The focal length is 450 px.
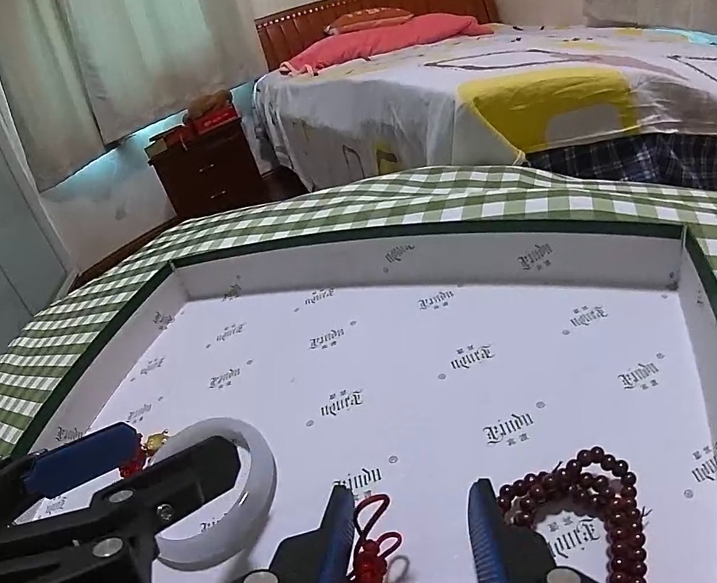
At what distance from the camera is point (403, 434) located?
0.163m

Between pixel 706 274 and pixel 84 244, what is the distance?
2.739 meters

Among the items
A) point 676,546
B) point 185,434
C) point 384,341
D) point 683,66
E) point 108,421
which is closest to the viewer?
point 676,546

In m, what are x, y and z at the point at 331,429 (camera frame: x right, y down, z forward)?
(-0.012, 0.056, 0.176)

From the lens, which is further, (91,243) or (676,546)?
(91,243)

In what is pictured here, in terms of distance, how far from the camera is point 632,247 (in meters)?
0.185

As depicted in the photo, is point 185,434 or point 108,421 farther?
point 108,421

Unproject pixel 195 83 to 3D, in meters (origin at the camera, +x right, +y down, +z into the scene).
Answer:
(-0.857, -1.124, 2.044)

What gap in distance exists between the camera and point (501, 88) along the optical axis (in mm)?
402

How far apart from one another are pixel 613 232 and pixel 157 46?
243.0 cm

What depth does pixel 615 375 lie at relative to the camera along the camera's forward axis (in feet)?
0.503

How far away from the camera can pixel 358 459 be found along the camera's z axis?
0.159 m

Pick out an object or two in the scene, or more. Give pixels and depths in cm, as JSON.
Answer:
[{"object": "gold ingot-shaped charm", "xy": [377, 581], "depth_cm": 10.6}]

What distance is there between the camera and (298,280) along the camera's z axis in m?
0.277

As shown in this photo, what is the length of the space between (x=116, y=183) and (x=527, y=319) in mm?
2511

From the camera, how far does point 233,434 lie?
0.598 feet

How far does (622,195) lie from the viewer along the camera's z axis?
25.6cm

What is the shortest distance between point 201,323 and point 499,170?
28.6cm
